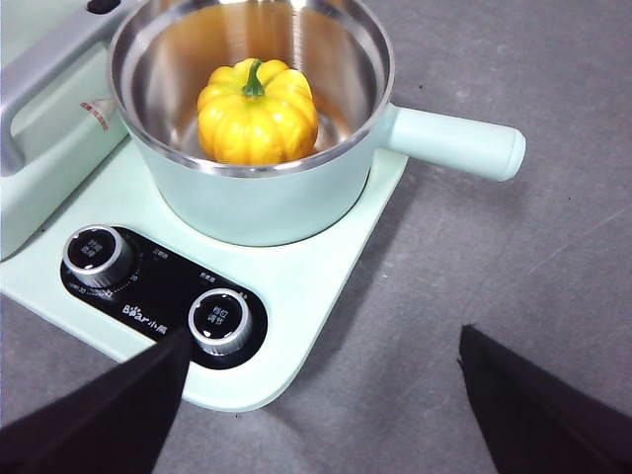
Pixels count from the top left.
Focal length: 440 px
Q: Looking at this frame, how far are the fingertips from the knob at (97, 256) in cm? Answer in a sentence.
A: Measured from the fingertips, the knob at (97, 256) is 19.1 centimetres away.
